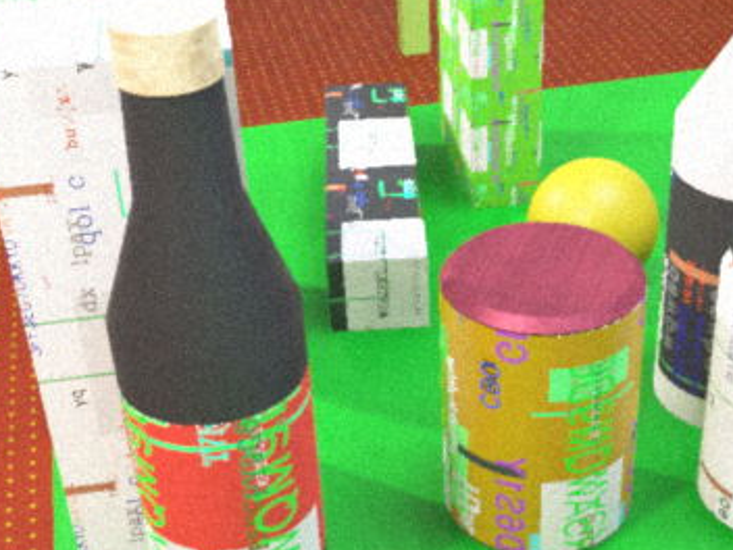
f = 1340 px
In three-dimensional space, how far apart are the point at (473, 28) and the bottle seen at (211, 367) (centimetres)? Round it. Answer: 35
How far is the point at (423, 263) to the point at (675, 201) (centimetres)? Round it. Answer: 14
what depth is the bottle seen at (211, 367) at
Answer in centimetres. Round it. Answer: 39
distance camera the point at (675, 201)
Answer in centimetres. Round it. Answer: 54
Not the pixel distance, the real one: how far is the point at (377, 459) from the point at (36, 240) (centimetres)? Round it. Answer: 19
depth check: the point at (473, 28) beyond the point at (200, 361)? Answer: Yes
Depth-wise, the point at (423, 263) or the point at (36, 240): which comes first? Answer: point at (36, 240)
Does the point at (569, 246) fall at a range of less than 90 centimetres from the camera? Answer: Yes
